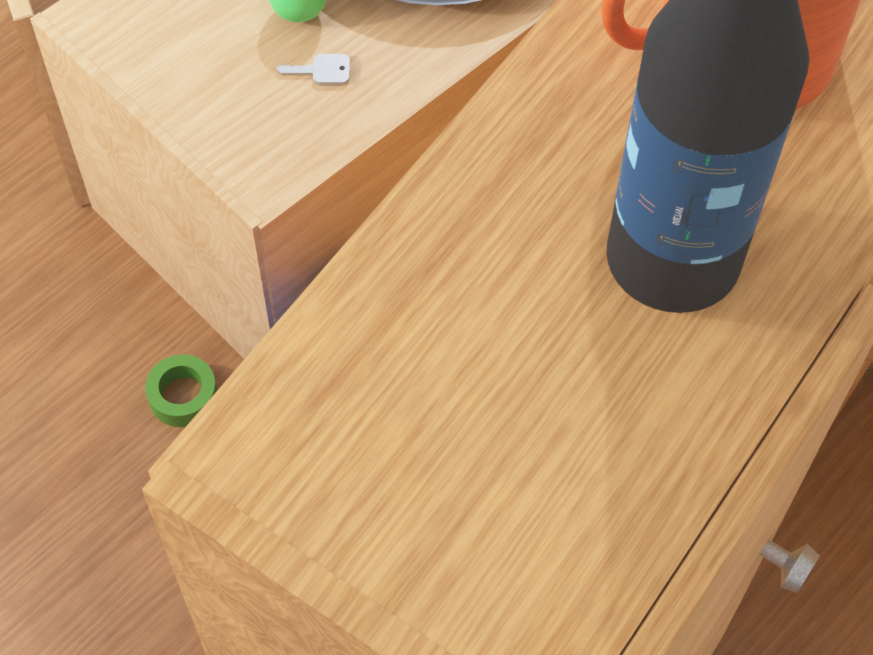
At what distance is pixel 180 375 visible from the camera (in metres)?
1.176

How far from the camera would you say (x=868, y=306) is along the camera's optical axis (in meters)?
0.677

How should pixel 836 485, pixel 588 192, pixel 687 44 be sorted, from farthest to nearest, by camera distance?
pixel 836 485, pixel 588 192, pixel 687 44

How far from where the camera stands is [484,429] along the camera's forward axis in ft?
2.120

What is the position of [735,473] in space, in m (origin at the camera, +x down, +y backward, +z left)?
(0.060, -0.637, -0.122)

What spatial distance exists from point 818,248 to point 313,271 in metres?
0.451

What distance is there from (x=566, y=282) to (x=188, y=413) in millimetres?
525

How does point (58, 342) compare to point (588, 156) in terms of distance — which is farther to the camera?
point (58, 342)

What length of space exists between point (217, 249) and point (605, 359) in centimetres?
45.9

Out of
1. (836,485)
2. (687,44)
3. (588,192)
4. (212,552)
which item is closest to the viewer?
(687,44)

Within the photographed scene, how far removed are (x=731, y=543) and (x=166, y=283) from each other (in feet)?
2.274

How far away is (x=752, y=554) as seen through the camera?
790 millimetres

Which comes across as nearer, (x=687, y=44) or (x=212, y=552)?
(x=687, y=44)

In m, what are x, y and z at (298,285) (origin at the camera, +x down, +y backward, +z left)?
(-0.029, -1.063, 0.094)

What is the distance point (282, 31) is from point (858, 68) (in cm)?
44.2

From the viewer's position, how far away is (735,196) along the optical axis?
60.0 centimetres

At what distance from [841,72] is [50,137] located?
751 mm

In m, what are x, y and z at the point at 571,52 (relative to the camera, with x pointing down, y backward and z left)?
(-0.132, -0.746, -0.064)

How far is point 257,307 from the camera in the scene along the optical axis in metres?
1.074

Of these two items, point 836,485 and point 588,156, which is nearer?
point 588,156

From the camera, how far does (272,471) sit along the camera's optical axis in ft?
2.087

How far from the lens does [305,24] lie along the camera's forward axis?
1056mm

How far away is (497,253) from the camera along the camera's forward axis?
0.689m
